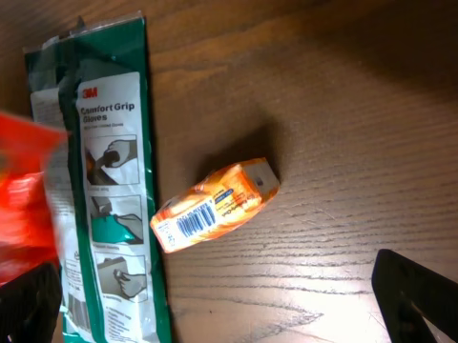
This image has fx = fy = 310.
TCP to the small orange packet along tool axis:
77 mm.
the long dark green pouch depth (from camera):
253 mm.
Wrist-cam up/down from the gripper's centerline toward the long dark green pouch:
Up.
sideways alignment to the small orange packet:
5 mm right.
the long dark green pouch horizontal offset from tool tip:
100 mm left.
